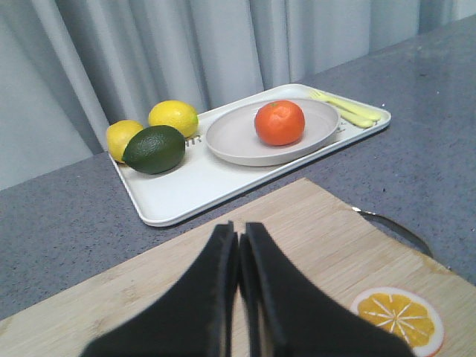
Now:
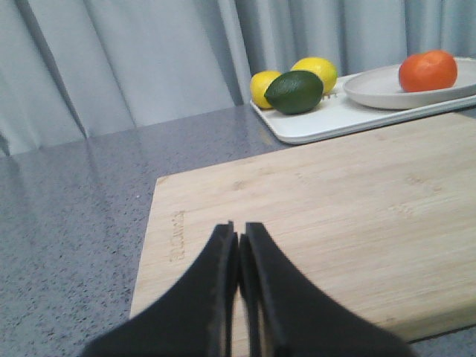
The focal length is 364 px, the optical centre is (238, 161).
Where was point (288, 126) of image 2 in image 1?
[153, 196]
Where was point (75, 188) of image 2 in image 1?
out of view
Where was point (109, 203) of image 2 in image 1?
out of view
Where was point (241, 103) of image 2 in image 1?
[99, 151]
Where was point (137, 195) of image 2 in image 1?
out of view
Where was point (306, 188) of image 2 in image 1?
hidden
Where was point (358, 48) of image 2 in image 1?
[216, 77]
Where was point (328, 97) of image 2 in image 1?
[192, 141]
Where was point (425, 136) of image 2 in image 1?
[283, 219]
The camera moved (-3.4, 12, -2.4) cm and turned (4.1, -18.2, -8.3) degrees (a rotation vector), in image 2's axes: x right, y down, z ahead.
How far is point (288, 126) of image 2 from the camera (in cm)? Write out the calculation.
In image 1: (153, 196)
Lens distortion: small
With the camera's turn undone = (153, 196) rotated by (-4.1, 18.2, 8.3) degrees = (264, 217)
Parallax in y = 217 - 126 = 91 px
Pixels from centre = 217 - 161 = 56 px
Depth = (focal length * move down - pixels from centre * move ahead) / parallax = (364 * 12 - 56 * (-2.4)) / 91 = (4368 - (-134.4)) / 91 = 4502.4 / 91 = 49.5 cm
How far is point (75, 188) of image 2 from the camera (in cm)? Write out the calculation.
In image 1: out of view, so can't triangulate
Depth by eye: about 44.6 cm
